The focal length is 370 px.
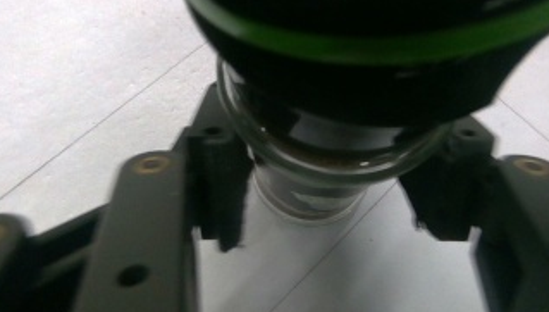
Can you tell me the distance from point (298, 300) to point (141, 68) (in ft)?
0.35

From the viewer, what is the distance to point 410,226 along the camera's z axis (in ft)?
0.43

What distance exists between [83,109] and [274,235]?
0.09 metres

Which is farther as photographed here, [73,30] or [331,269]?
[73,30]

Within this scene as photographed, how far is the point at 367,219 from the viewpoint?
132mm

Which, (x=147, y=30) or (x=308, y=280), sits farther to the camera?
(x=147, y=30)

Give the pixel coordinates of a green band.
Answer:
(381, 45)

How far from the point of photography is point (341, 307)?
0.12 metres

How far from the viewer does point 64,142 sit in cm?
14.4

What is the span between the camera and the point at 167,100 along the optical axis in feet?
0.48

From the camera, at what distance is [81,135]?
0.474ft

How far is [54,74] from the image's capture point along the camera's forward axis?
15.2 cm

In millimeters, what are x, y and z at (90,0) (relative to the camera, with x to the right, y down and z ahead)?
(-78, -66, 161)

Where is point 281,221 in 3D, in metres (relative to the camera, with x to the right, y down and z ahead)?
(0.003, 0.023, 0.133)

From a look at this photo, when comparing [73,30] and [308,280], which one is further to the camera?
[73,30]

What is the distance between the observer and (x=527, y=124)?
0.14 meters

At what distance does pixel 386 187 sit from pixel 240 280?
0.200 feet

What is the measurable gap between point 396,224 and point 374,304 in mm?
28
